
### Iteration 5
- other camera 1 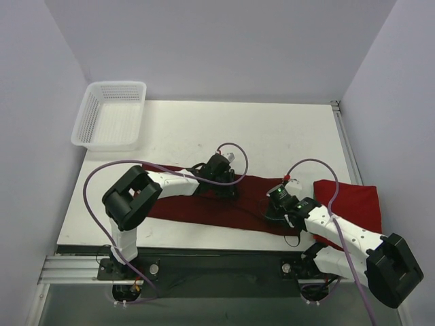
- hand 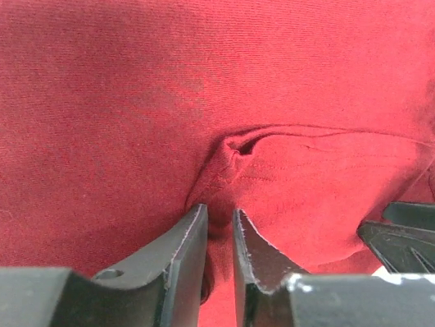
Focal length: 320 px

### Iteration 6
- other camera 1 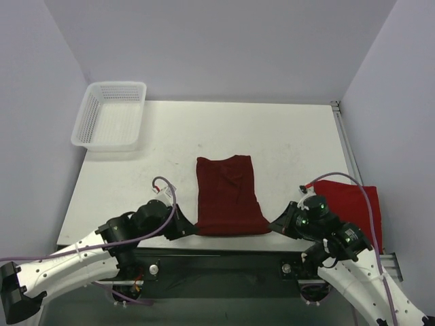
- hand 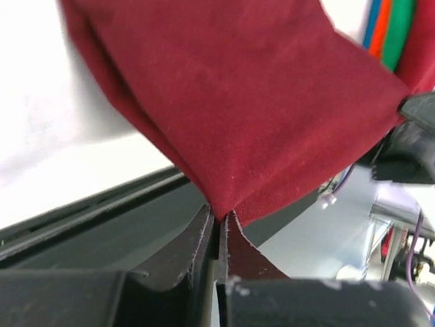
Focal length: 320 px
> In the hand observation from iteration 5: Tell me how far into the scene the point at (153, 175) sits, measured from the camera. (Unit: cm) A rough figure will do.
~12 centimeters
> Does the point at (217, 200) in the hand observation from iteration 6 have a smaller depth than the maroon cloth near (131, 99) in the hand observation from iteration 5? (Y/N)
N
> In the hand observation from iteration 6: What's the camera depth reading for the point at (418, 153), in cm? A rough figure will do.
~38 centimeters
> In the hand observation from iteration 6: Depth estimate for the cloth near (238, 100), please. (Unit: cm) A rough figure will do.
~20 centimeters
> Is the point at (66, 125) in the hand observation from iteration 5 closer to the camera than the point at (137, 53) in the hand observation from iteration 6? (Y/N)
Y
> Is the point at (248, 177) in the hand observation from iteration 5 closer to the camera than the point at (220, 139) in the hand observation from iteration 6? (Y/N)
Y
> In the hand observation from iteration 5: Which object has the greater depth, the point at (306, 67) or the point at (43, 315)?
The point at (306, 67)
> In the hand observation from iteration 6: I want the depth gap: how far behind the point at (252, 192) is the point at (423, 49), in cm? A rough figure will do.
~24 centimeters
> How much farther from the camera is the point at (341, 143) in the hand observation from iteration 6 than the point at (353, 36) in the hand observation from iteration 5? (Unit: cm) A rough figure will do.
8 centimeters
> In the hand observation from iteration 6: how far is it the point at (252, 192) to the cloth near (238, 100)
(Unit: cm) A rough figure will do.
~7 centimeters
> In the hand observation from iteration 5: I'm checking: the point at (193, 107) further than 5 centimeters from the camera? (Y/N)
Y
